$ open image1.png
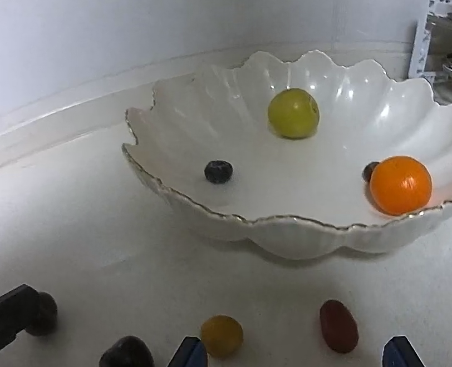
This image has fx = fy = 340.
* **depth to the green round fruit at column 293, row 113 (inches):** 11.9
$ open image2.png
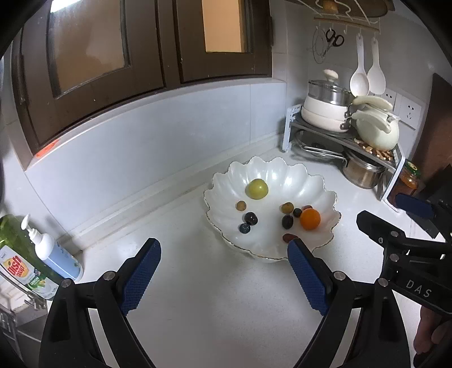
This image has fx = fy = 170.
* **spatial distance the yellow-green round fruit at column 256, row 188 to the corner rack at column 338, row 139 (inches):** 11.8
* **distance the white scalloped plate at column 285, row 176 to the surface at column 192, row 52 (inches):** 15.8
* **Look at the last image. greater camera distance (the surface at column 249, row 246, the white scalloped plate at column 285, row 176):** white scalloped plate at column 285, row 176
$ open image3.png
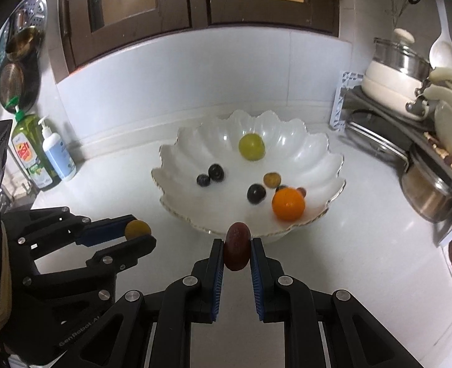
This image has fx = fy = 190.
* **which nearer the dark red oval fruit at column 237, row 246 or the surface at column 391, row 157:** dark red oval fruit at column 237, row 246
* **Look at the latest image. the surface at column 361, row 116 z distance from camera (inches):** 16.1
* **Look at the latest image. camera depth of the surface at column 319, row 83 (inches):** 15.9
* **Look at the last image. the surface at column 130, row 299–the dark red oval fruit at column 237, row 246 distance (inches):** 2.8
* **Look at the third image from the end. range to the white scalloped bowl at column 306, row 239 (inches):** 6.2
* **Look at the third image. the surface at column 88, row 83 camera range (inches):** 12.9
